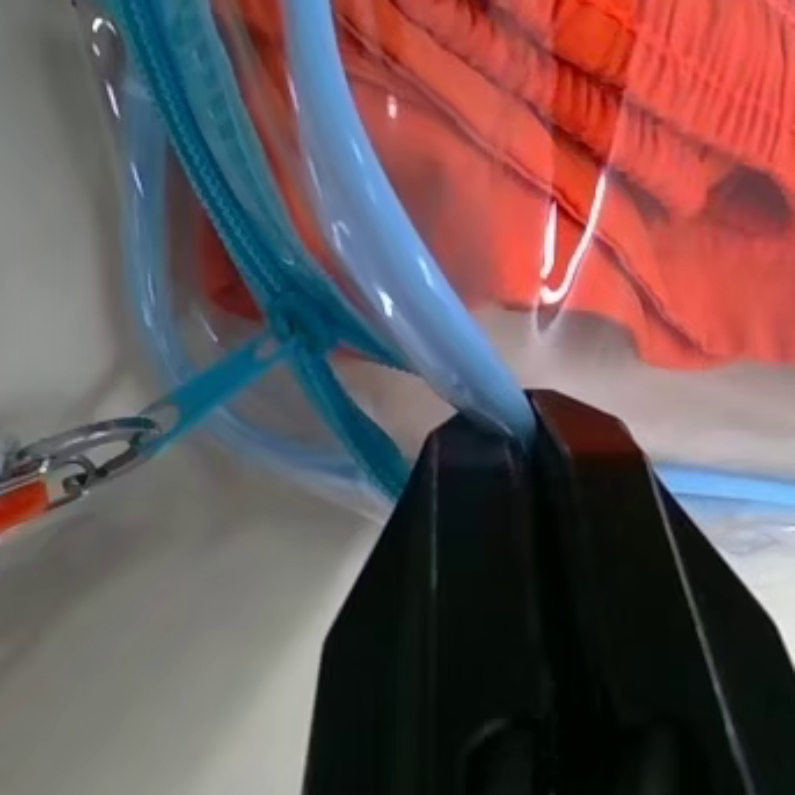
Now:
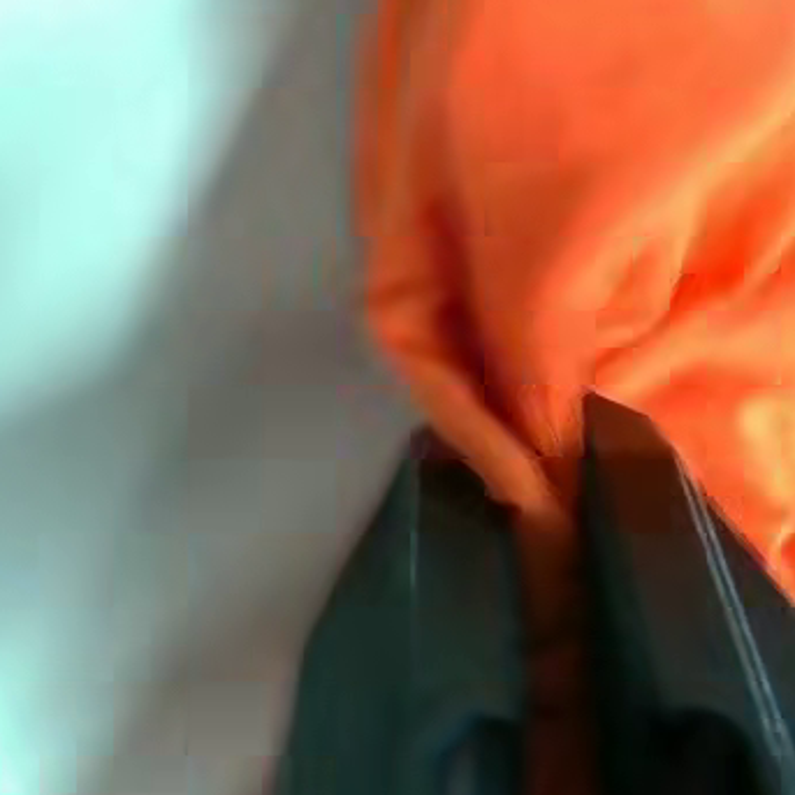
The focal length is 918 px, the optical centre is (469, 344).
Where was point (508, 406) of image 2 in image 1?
moved
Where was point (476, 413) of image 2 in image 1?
moved
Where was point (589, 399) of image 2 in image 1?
moved
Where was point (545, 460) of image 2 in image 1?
moved
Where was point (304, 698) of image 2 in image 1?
on the gripper
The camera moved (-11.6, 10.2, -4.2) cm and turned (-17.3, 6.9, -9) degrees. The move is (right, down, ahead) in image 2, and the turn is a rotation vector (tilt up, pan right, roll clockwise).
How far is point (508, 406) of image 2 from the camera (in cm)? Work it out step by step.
Match in image 1: it moved, so can't triangulate
Depth by eye ≈ 7.5 cm
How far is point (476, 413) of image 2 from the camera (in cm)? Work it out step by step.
Match in image 1: it moved, so can't triangulate
Depth by eye ≈ 7.2 cm
